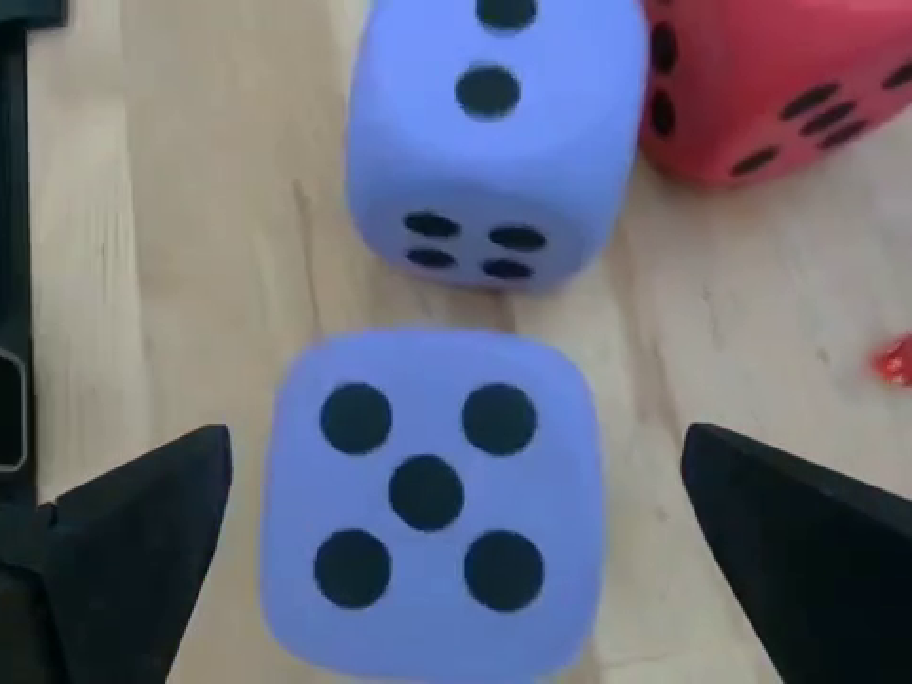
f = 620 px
* **the tiny red die left or right of hand:** right
* **TCP to the tiny red die along tool axis (m):** 0.092
